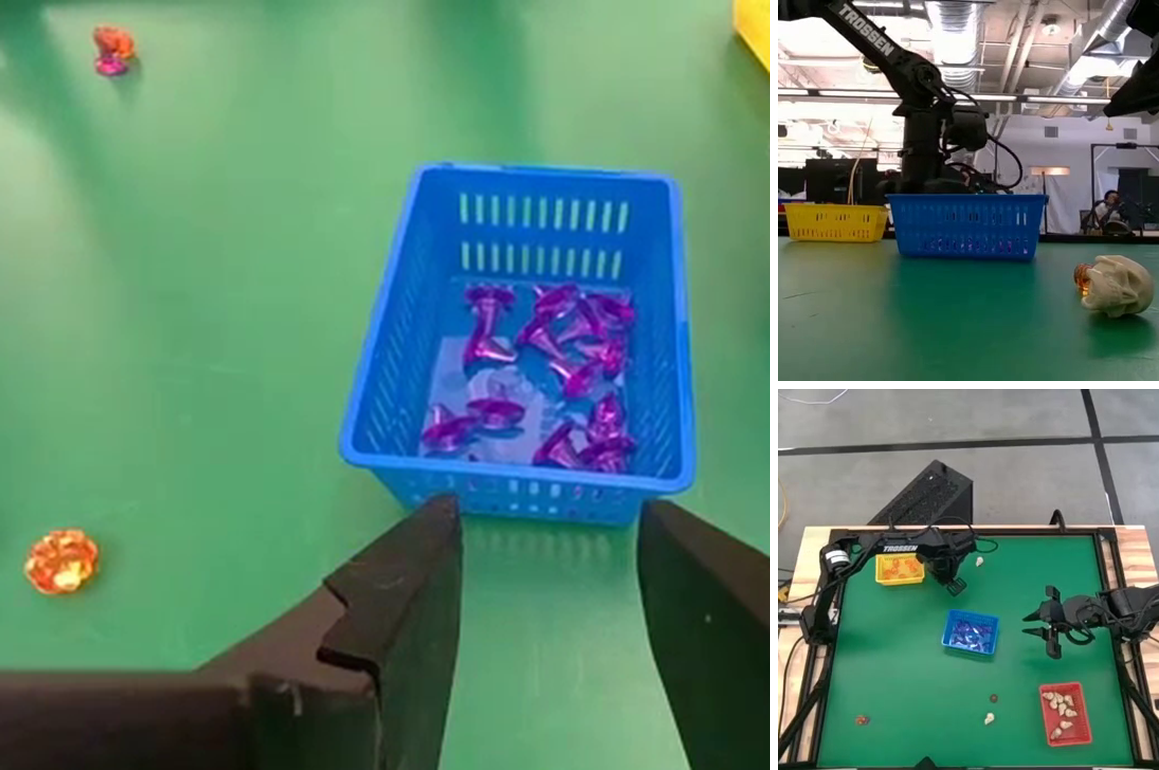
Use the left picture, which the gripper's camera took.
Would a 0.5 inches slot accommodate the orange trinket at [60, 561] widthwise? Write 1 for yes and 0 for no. 0
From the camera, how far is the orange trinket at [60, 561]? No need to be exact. That's 0.26 meters.
